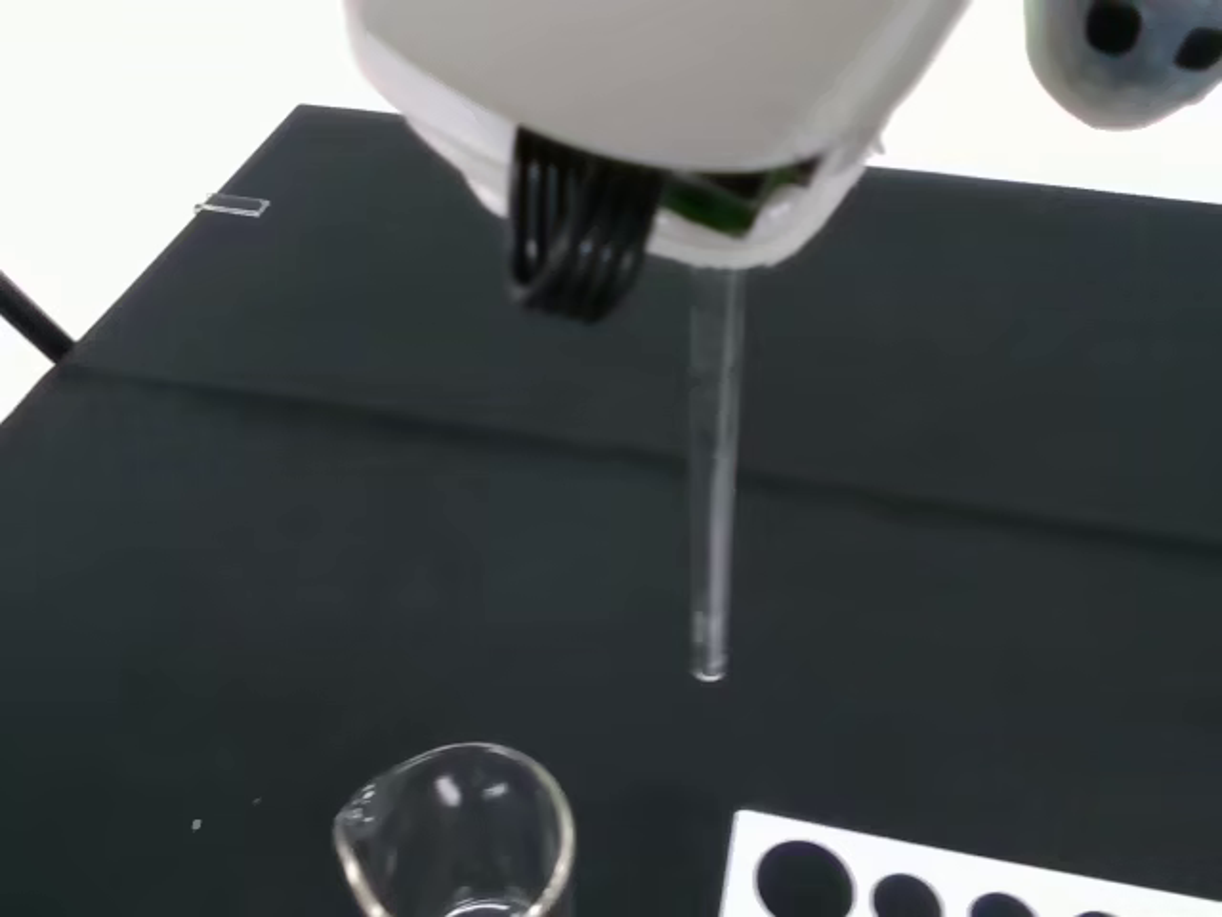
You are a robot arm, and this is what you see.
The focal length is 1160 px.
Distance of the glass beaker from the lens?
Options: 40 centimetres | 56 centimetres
40 centimetres
